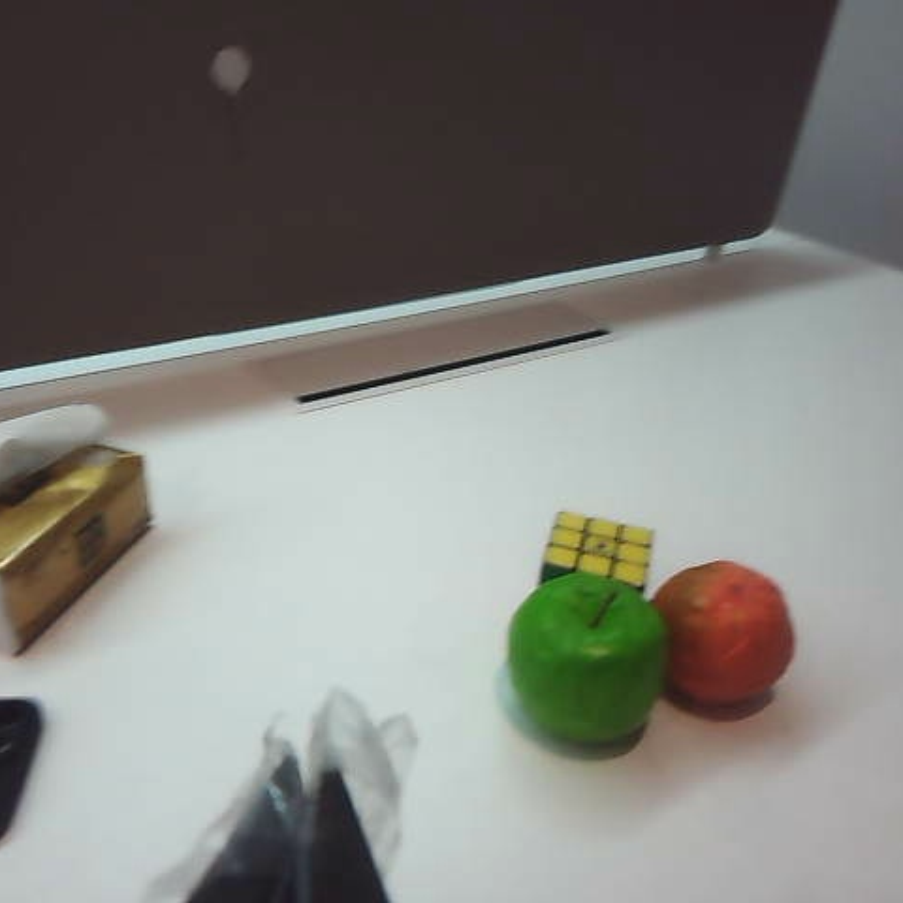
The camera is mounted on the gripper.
Operator: What distance is the apple at (587, 638) from the camera at?
Robot: The apple at (587, 638) sits about 41.1cm away.
Operator: Grasp planning: width of the apple at (587, 638)?
Robot: About 7.5cm across.
